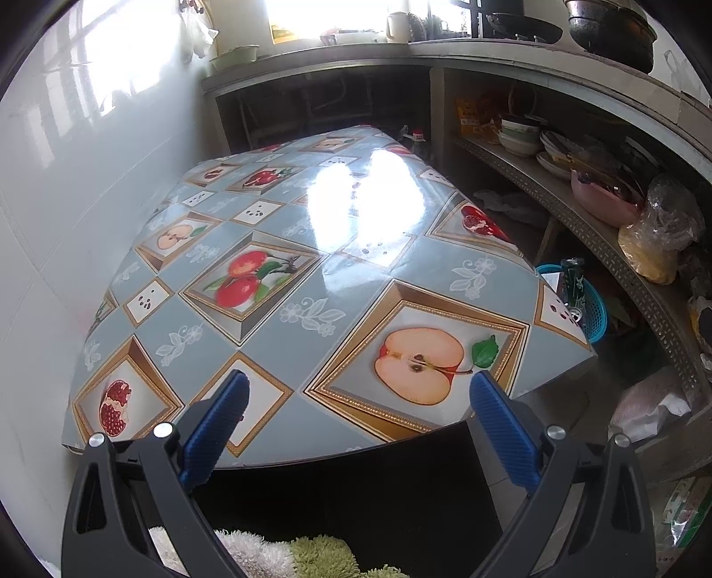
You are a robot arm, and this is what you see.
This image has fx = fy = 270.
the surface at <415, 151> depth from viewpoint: 106 centimetres
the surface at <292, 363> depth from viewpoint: 20 centimetres
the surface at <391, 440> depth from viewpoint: 16 centimetres
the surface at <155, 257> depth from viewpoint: 33 centimetres
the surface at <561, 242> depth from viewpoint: 68 centimetres
